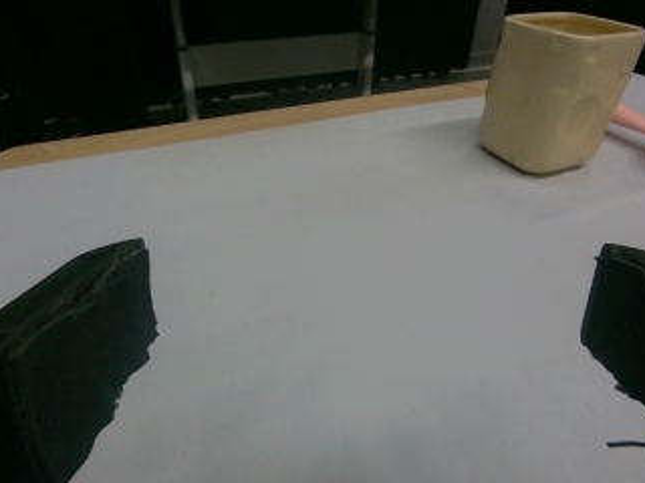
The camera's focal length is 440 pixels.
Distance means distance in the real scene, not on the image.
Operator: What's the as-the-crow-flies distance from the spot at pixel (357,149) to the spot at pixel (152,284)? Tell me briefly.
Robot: 8.9 inches
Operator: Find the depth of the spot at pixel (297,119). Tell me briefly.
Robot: Somewhere near 19.9 inches.
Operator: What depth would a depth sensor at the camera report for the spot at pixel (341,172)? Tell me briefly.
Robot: About 14.4 inches from the camera.
